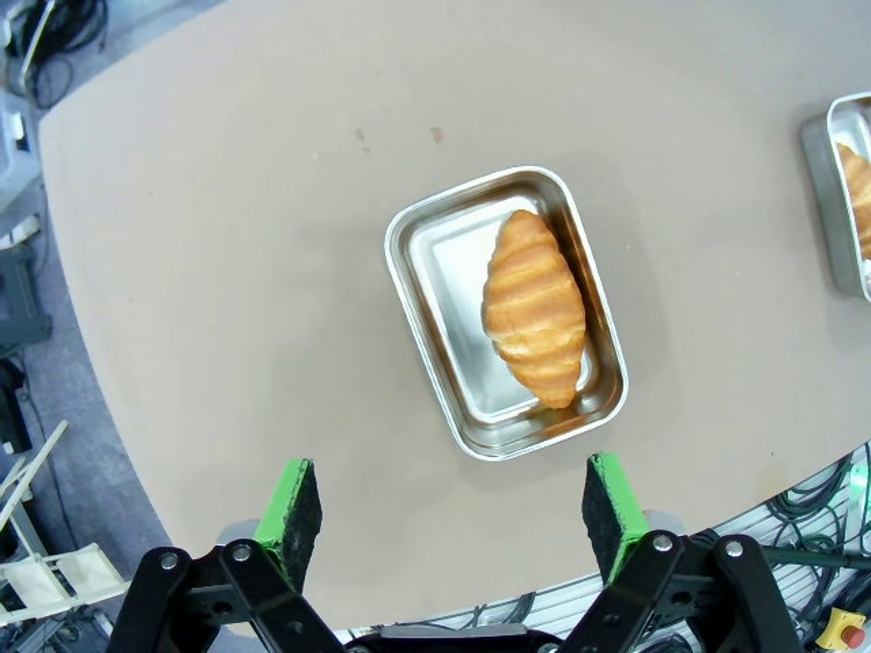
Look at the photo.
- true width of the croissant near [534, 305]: 3 inches.
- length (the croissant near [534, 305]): 5 inches.
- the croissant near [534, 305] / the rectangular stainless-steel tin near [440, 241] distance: 3 inches.
